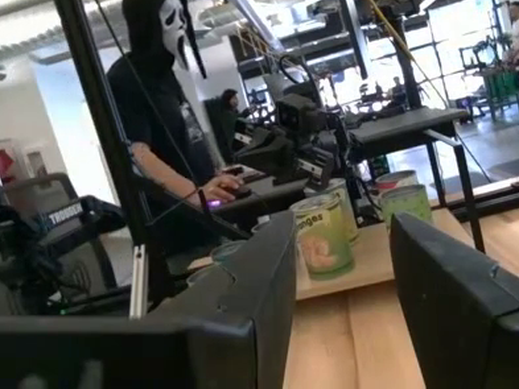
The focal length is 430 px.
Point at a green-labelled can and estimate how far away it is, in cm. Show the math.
Position in the image: (407, 198)
Edge pixels: (382, 211), (428, 202)
Size in the image = √((428 - 382)² + (211 - 202)²) = 47 px
Real size ≈ 6.1 cm
Distance from the camera = focal length · real size / size in the image = 430 · 6.1 / 47 = 55.8 cm
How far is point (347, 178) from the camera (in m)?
0.737
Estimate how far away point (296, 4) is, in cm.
514.9
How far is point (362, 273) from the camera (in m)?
0.554
